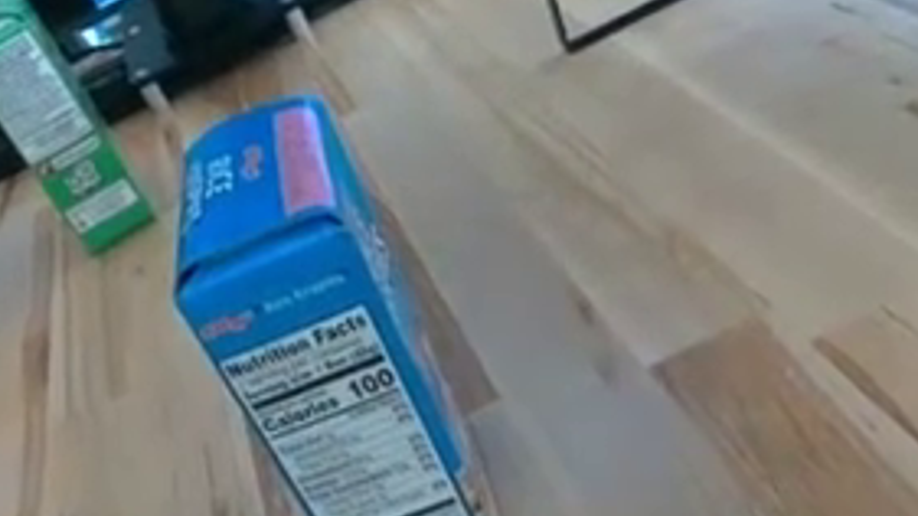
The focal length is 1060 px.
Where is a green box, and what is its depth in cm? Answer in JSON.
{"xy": [11, 60], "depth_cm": 50.6}
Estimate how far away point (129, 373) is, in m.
0.466
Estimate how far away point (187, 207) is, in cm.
25.3
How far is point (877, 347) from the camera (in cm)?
30.5
